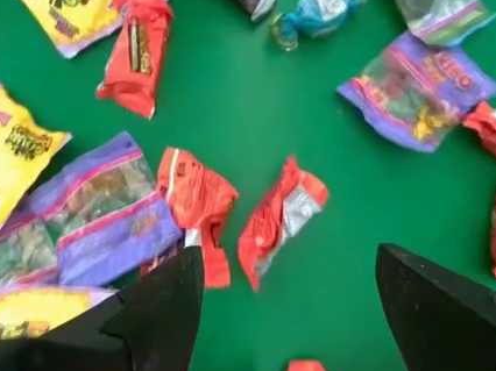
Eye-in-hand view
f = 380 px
Shifting the purple gummy packet at column 419, row 87 which way, right or left in the camera view, would widen the horizontal gap between it and the orange-red wrapper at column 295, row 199?
right
In image pixel coordinates, with x growing rightward, does the orange-red wrapper have a larger x value than the yellow candy packet at column 5, row 148?
yes
In a pixel editor, which arrow, right or left, would you hold to drag a marker placed on the yellow candy packet at column 5, row 148 over to the purple gummy packet at column 419, row 87?
right
Measuring in pixels up from the bottom edge of the photo, is the orange-red wrapper at a greater height than the purple gummy packet at column 419, row 87?
no
